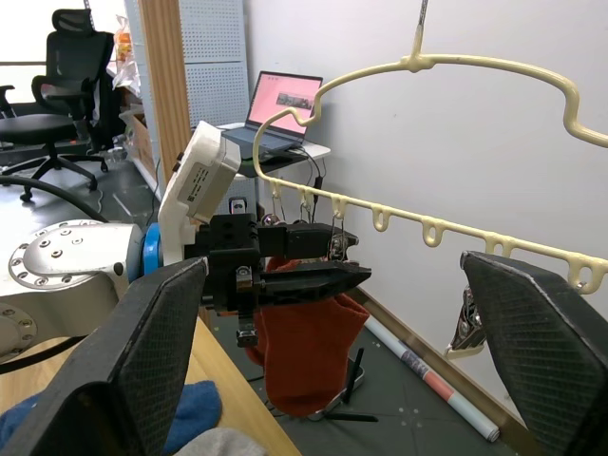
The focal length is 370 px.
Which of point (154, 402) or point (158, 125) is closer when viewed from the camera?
point (154, 402)

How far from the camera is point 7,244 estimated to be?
215 millimetres

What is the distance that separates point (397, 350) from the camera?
1.221m

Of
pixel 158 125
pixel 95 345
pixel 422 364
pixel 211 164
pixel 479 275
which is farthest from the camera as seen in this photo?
pixel 422 364

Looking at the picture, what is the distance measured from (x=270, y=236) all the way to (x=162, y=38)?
32.1cm

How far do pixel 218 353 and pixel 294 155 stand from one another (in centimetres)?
73.8

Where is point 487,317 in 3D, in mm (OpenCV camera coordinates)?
(46, 23, 94)

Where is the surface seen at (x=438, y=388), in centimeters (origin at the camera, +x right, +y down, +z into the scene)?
(40.4, 49.0, 111.6)

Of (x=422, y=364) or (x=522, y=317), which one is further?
(x=422, y=364)

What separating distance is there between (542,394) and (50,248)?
0.246m

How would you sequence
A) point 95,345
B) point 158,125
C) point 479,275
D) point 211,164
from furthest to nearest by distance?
1. point 158,125
2. point 211,164
3. point 479,275
4. point 95,345

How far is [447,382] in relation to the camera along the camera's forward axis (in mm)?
1131

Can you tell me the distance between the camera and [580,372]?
2.46 inches

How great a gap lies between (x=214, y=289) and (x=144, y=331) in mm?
141

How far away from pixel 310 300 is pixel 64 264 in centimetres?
14.2

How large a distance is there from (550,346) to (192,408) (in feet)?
1.351

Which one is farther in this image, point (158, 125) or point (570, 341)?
point (158, 125)

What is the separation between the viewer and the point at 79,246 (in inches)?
8.66

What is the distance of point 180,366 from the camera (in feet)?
0.273

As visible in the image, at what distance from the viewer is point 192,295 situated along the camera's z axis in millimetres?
93

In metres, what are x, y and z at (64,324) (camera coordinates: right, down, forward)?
(-0.139, 0.057, 0.212)

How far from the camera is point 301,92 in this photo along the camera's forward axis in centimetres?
121.3

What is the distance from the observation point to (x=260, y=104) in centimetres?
134.9
